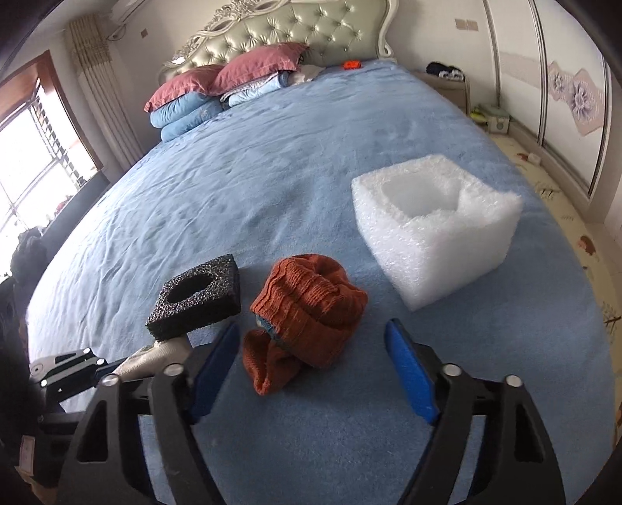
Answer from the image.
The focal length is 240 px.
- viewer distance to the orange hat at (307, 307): 11.6 centimeters
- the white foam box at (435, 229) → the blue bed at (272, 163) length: 29.8 centimeters
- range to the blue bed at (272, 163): 33.9 centimeters
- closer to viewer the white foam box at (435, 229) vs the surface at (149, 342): the white foam box at (435, 229)
